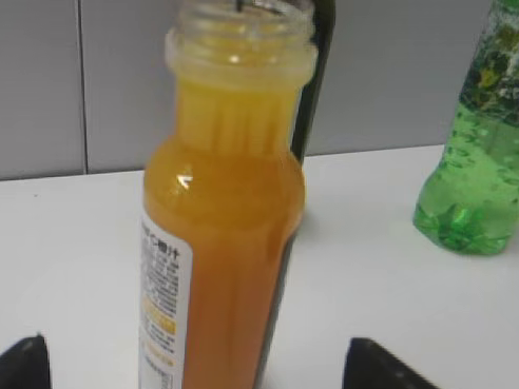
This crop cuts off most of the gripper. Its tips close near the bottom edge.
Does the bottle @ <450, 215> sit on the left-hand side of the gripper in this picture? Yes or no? no
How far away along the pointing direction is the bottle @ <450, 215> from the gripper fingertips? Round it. 23 cm in the pointing direction.
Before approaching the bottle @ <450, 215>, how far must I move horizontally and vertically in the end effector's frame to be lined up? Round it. The gripper should go 17 cm right and 3 cm down.
